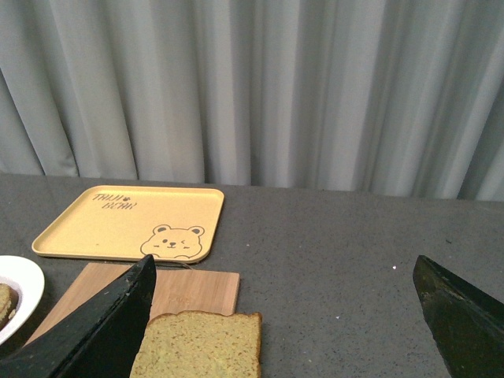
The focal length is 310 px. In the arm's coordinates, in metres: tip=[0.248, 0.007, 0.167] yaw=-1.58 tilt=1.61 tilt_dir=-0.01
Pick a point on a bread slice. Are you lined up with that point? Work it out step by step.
Bread slice: at (197, 344)
Where the gripper would land if it went straight down: below the picture
Gap right in the picture ≈ -0.078 m
Gap up in the picture ≈ 0.155 m
Picture right, in the arm's axes = (cos(yaw), sin(yaw)) = (cos(-1.58), sin(-1.58)) = (-0.009, -1.000)
Picture up, in the arm's axes = (-sin(yaw), cos(yaw)) = (1.000, -0.009)
Move = gap right · picture right + gap up · picture up = -0.078 · (-0.009, -1.000) + 0.155 · (1.000, -0.009) = (0.156, 0.077) m
Target = tip + move = (0.248, 0.007) + (0.156, 0.077) = (0.404, 0.084) m
Distance to move = √(0.156² + 0.077²) = 0.174 m
Lined up (within 0.02 m)? 0.174 ≥ 0.02, so no
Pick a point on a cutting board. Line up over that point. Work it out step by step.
Cutting board: at (191, 289)
Where the gripper would land if it went straight down: below the picture
Gap right in the picture ≈ -0.102 m
Gap up in the picture ≈ 0.251 m
Picture right, in the arm's axes = (cos(yaw), sin(yaw)) = (cos(-1.58), sin(-1.58)) = (-0.009, -1.000)
Picture up, in the arm's axes = (-sin(yaw), cos(yaw)) = (1.000, -0.009)
Move = gap right · picture right + gap up · picture up = -0.102 · (-0.009, -1.000) + 0.251 · (1.000, -0.009) = (0.252, 0.100) m
Target = tip + move = (0.248, 0.007) + (0.252, 0.100) = (0.500, 0.107) m
Distance to move = √(0.252² + 0.100²) = 0.271 m
Already lined up (within 0.02 m)? 0.271 ≥ 0.02, so no
